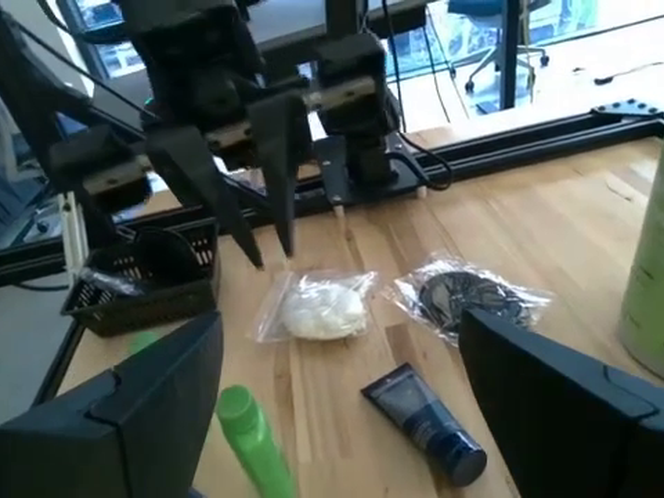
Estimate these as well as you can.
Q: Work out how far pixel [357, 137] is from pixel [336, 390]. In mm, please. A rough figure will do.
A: 315 millimetres.
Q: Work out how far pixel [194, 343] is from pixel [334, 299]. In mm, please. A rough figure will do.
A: 328 millimetres.
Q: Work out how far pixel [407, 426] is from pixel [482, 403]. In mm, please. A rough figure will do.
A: 229 millimetres.
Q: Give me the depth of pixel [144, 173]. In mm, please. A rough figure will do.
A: 246 millimetres.
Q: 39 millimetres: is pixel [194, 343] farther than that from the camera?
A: Yep.
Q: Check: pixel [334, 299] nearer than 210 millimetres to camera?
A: Nope.
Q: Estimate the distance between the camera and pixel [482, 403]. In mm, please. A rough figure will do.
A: 99 millimetres.
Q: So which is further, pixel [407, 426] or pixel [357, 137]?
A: Pixel [357, 137].
